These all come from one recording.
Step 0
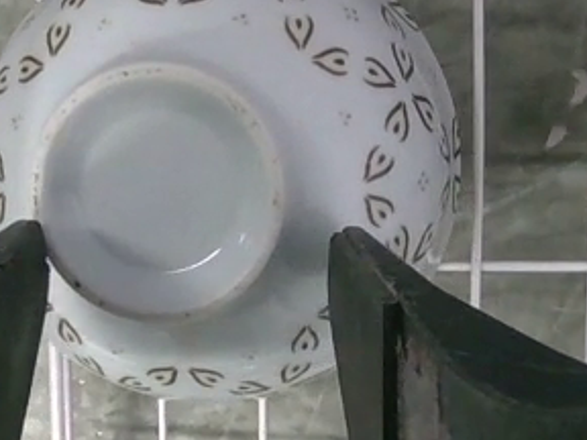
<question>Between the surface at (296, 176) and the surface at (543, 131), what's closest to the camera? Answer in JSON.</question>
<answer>{"estimate": "surface at (296, 176)"}</answer>
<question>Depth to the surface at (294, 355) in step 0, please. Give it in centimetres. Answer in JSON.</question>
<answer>{"estimate_cm": 16.3}</answer>
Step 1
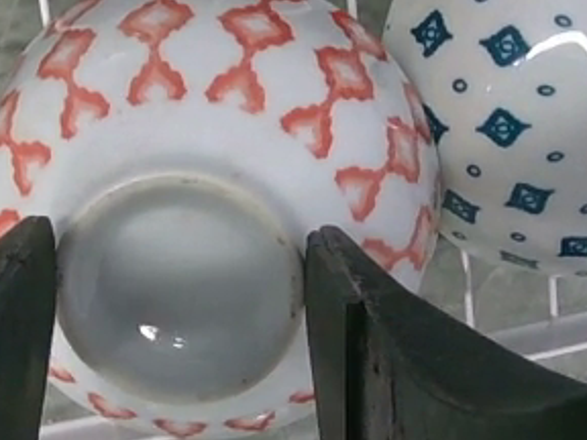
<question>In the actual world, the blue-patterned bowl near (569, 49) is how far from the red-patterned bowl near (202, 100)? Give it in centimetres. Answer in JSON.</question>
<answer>{"estimate_cm": 8.1}</answer>
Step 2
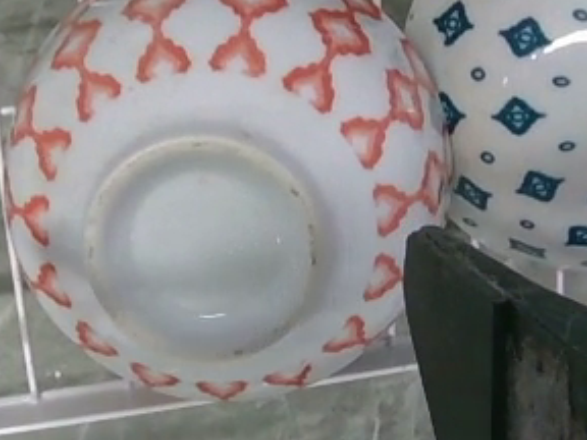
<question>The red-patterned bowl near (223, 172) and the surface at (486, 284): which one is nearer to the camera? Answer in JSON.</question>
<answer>{"estimate": "surface at (486, 284)"}</answer>
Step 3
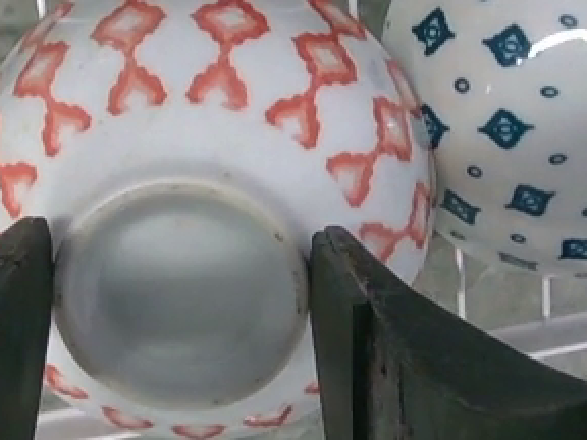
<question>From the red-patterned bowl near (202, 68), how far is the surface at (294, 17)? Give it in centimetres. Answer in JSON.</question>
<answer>{"estimate_cm": 2.5}</answer>
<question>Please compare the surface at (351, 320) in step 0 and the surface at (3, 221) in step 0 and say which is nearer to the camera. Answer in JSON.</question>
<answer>{"estimate": "surface at (351, 320) in step 0"}</answer>
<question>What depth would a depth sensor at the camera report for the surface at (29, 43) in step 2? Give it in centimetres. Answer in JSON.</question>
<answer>{"estimate_cm": 24.5}</answer>
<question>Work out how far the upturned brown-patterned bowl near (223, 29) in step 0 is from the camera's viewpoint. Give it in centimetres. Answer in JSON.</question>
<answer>{"estimate_cm": 14.7}</answer>
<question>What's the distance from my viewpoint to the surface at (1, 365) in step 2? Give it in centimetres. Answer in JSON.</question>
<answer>{"estimate_cm": 27.4}</answer>
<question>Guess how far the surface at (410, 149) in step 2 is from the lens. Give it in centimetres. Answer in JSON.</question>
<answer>{"estimate_cm": 17.4}</answer>
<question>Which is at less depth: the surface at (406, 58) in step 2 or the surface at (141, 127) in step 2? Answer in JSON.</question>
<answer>{"estimate": "surface at (141, 127) in step 2"}</answer>
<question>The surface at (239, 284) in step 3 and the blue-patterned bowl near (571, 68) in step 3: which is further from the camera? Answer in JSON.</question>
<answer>{"estimate": "blue-patterned bowl near (571, 68) in step 3"}</answer>
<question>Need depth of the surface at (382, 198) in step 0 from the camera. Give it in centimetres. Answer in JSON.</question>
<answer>{"estimate_cm": 15.6}</answer>
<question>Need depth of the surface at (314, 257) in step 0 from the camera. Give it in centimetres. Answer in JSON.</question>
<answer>{"estimate_cm": 15.2}</answer>
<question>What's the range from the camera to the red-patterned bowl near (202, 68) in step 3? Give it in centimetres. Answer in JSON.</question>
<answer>{"estimate_cm": 15.2}</answer>
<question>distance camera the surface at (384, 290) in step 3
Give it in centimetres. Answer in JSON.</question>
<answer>{"estimate_cm": 11.0}</answer>
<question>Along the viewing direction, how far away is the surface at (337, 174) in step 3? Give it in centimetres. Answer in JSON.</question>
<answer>{"estimate_cm": 15.7}</answer>
